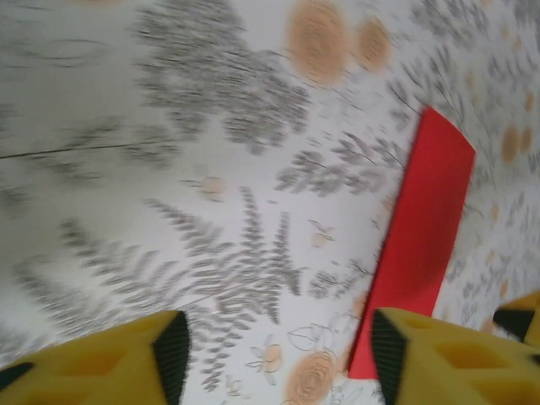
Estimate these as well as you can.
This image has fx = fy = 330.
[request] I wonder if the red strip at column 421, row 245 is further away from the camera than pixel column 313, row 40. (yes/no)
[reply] Yes
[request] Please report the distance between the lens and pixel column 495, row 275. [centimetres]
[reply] 34.8 centimetres
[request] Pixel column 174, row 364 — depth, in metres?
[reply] 0.084 metres
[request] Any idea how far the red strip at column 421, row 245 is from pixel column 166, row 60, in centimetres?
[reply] 21.6 centimetres
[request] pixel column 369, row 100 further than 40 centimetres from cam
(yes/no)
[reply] No
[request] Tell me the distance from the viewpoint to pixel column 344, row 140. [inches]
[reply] 7.3 inches
